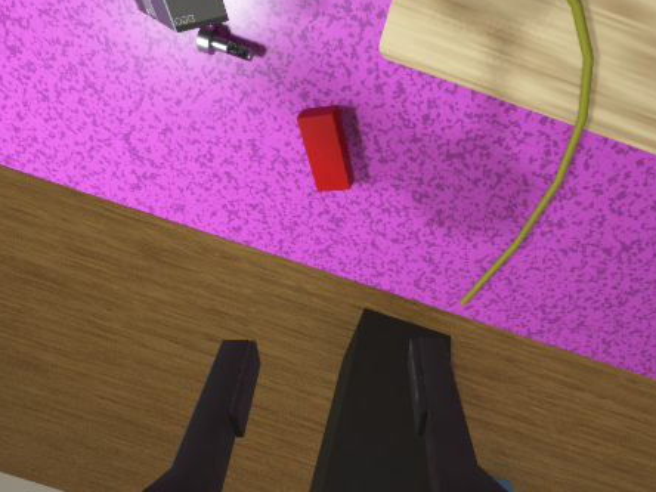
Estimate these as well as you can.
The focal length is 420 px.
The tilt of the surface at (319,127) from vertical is 90°.
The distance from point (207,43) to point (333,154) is 12 cm.
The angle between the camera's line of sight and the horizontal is 48°.
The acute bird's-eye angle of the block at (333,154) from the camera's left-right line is 76°.
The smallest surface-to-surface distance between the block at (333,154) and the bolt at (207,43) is 5 cm.
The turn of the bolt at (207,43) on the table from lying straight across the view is 13°.
